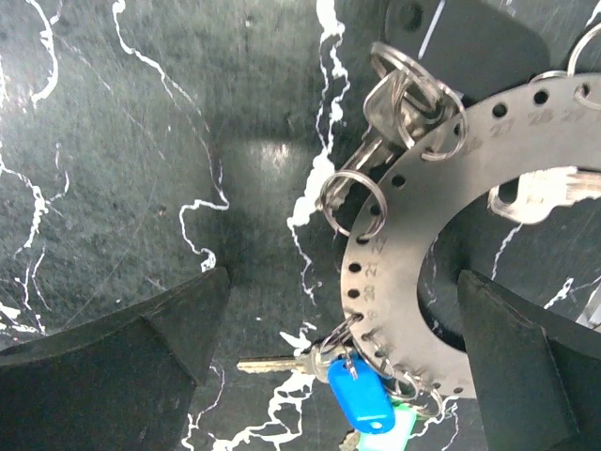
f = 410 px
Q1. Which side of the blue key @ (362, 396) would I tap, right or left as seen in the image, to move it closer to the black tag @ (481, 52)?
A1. left

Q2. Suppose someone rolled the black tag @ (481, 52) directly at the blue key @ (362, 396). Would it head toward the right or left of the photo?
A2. left

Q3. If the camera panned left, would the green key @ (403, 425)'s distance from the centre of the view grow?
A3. yes

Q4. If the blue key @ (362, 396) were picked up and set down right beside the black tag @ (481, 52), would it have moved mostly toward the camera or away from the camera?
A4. toward the camera

